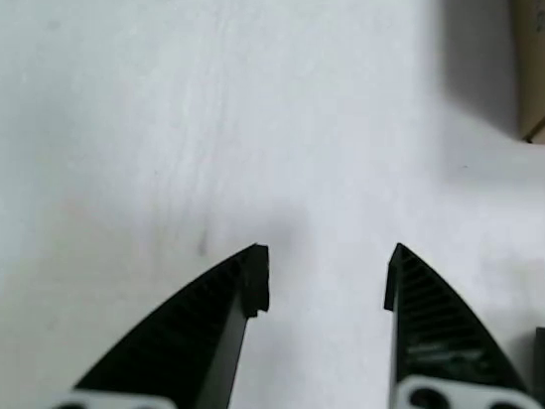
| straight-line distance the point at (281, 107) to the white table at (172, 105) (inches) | 2 |
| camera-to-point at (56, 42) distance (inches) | 9 |
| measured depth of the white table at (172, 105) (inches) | 8 |
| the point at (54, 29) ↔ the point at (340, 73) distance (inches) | 6 |
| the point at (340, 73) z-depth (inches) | 8 |
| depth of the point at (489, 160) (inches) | 7 |
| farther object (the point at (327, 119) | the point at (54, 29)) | point at (54, 29) |
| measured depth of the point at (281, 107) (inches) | 8 |
